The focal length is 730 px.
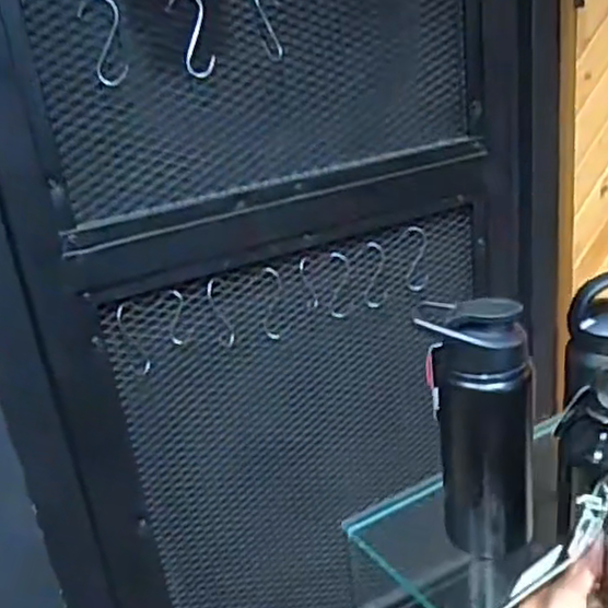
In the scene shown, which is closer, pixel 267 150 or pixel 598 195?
pixel 267 150

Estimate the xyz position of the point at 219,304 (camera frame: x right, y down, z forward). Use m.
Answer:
(-0.136, 0.001, 1.186)

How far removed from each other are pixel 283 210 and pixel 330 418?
424 mm

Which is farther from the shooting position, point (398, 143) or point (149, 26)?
point (398, 143)

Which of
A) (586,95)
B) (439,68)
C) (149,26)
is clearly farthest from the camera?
(586,95)

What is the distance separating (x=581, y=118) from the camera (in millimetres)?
1434

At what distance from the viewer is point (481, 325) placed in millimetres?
534

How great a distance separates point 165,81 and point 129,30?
0.082 m

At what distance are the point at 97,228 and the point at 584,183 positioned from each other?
964 mm

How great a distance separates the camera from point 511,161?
4.589 feet

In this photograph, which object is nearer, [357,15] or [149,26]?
[149,26]

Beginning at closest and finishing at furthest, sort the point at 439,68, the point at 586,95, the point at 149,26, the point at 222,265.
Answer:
the point at 149,26 → the point at 222,265 → the point at 439,68 → the point at 586,95

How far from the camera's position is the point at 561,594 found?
0.371 meters

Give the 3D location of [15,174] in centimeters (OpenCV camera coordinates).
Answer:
(-37.8, -17.0, 97.9)

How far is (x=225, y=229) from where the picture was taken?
1148 millimetres

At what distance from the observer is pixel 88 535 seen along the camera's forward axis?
1.184m

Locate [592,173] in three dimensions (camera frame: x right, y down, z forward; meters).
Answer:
(0.579, -0.262, 1.479)

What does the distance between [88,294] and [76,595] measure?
1.696ft

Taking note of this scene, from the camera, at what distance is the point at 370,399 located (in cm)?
140.3

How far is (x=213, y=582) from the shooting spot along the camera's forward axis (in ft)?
4.391

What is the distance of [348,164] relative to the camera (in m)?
1.250

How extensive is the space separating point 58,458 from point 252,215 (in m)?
0.478

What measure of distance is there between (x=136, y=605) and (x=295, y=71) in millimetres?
933
